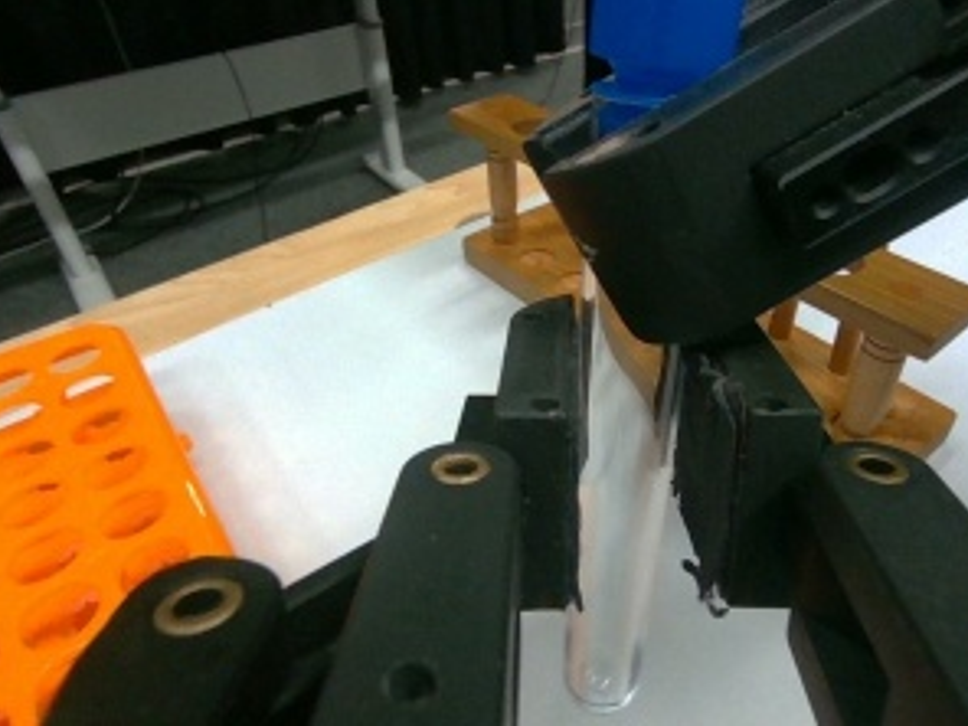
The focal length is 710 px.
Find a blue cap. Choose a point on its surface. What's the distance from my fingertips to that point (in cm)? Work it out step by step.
Where the fingertips would meet: pixel (620, 382), depth ≈ 11.4 cm
Blue cap: pixel (665, 17), depth ≈ 6.9 cm
Ahead = object depth - fingertip depth = 6.9 - 11.4 = -4.5 cm
Right of the fingertips ≈ 0.1 cm
Down from the fingertips ≈ -3.8 cm
Distance = √(ahead² + right² + down²) = √((-4.5)² + 0.1² + (-3.8)²) = 5.9 cm
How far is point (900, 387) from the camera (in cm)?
28.3
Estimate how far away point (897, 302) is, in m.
0.212
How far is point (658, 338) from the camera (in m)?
0.080
